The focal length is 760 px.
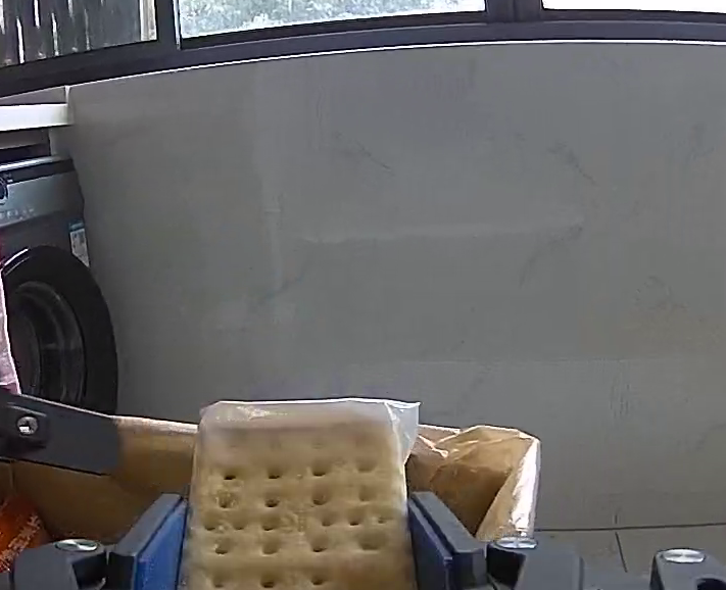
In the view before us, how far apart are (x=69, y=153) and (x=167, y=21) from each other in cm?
34.9

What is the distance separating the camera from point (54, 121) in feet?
4.518

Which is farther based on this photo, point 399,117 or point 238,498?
point 399,117

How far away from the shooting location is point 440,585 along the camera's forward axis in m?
0.100

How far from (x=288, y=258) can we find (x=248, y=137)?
247 millimetres

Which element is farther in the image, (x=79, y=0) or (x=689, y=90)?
(x=79, y=0)

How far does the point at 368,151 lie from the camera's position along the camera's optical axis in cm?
139.7

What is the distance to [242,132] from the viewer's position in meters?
1.428

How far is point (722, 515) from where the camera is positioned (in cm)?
145.9

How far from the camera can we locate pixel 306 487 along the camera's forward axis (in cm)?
12.6

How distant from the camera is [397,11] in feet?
4.820

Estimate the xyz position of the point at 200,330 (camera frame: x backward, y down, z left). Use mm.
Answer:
(-1539, 71, 332)

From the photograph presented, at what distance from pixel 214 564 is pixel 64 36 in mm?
1762

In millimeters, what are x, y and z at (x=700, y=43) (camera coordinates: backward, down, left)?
(-1249, -461, -624)

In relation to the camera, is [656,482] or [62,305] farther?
[656,482]

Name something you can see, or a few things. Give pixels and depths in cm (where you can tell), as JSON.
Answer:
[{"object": "clear-wrapped cracker pack", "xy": [298, 570]}, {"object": "washing machine", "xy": [48, 304], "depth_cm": 128.5}]

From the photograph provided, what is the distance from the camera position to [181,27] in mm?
1534

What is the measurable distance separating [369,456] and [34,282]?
1.241m
